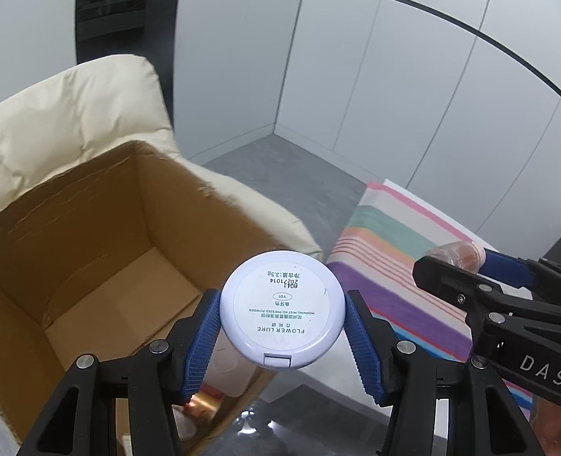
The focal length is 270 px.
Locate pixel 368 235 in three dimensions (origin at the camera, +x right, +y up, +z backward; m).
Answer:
(0.173, -0.015, -0.497)

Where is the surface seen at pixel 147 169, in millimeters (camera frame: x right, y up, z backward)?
(-170, 74, -299)

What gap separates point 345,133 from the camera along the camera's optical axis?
1.351 metres

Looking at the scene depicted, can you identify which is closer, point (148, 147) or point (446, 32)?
point (148, 147)

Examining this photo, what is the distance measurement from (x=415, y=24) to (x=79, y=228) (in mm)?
1354

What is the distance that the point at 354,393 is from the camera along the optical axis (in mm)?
293

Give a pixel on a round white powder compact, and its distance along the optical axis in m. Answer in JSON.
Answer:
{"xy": [282, 309], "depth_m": 0.108}

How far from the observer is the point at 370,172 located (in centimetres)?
138.5

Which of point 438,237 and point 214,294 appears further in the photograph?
point 438,237

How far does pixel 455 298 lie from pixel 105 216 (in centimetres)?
39.3

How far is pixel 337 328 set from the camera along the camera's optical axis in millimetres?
106

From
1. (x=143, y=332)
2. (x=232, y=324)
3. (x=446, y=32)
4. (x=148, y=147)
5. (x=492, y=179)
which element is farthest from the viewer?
(x=492, y=179)

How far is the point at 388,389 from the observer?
6.3cm

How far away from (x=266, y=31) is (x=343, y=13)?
39.5 cm

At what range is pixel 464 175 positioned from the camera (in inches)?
41.04

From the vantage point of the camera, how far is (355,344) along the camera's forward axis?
9.6cm

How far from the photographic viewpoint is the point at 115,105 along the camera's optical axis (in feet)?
1.200

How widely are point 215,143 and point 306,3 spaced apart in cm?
93.0
